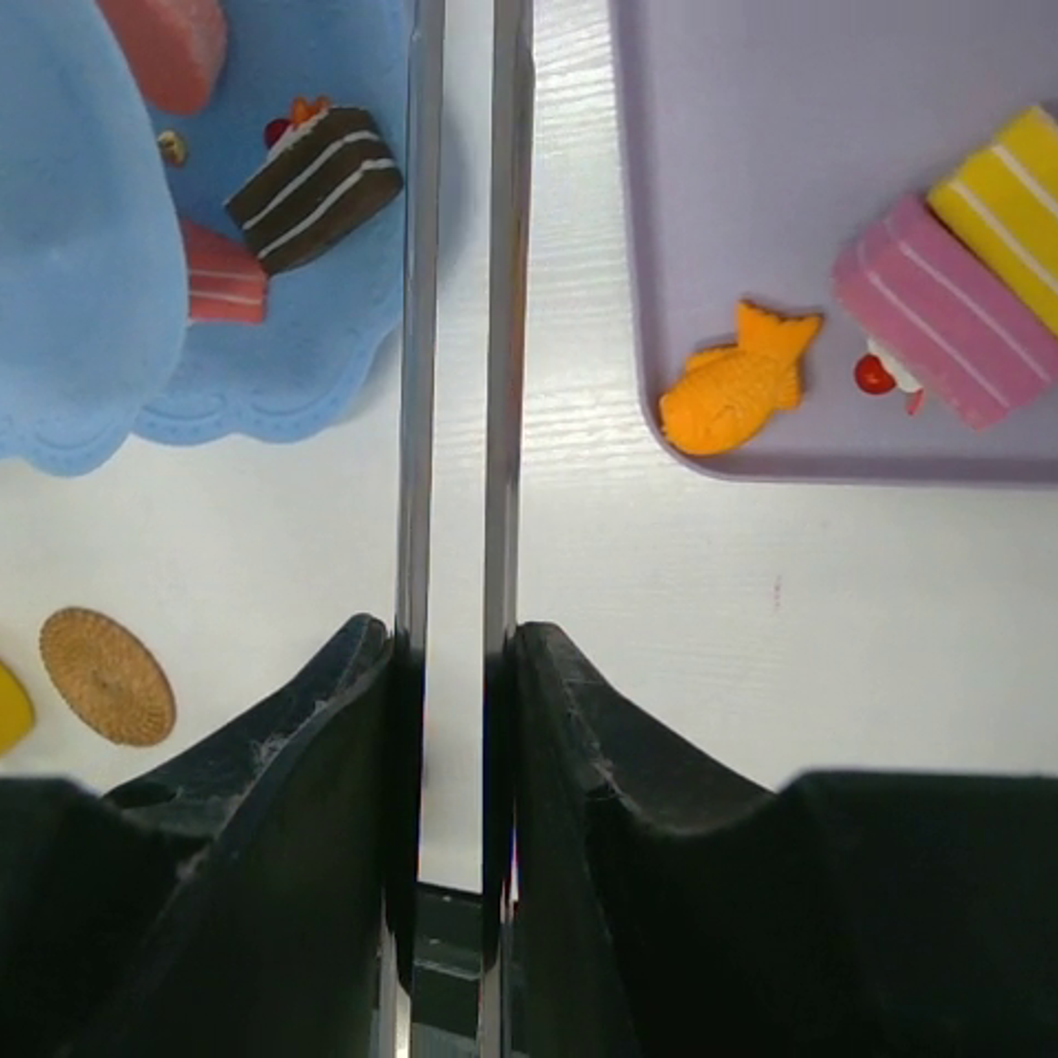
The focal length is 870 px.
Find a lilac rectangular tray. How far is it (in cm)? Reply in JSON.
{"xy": [779, 120], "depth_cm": 26.8}
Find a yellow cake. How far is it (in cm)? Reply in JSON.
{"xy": [1050, 219], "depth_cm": 22.9}
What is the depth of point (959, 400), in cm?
25.8
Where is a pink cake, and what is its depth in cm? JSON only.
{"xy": [922, 296], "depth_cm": 24.7}
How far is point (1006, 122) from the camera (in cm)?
24.5
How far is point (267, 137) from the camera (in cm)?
32.3
